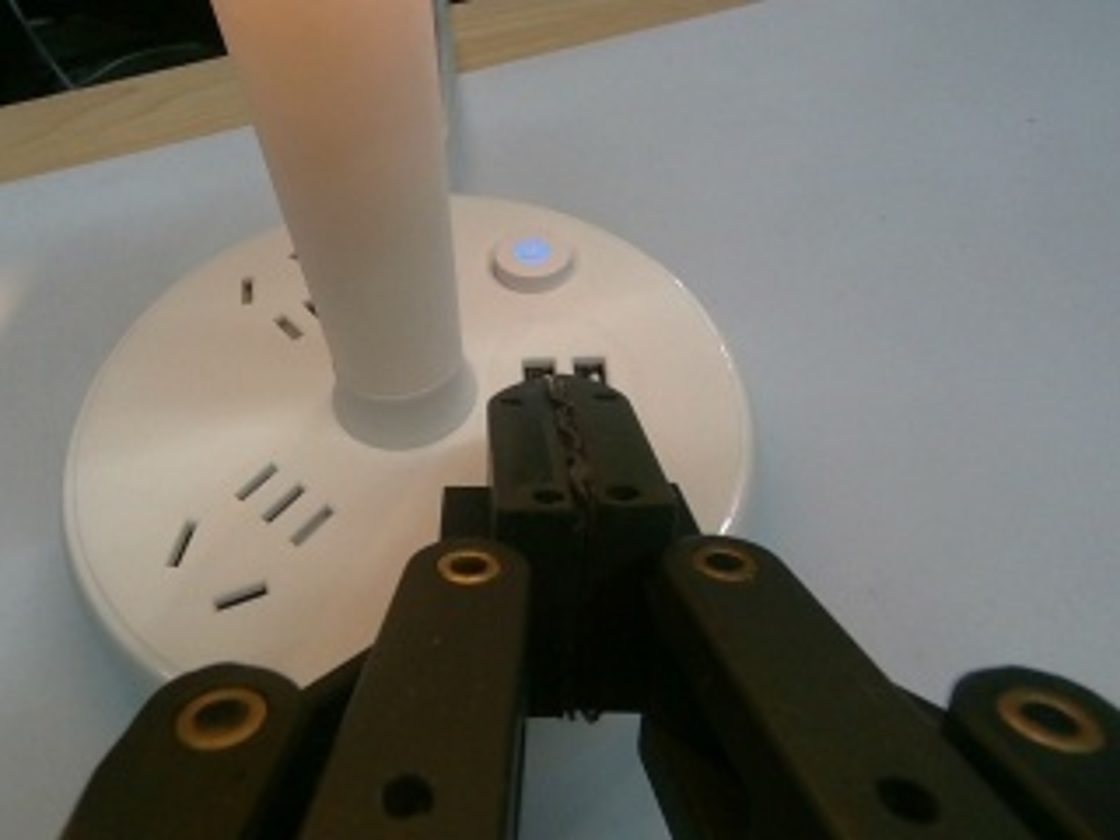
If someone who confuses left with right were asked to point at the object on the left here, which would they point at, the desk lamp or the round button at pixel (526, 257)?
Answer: The round button.
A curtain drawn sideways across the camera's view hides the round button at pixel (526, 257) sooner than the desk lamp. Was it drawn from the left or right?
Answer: Right.
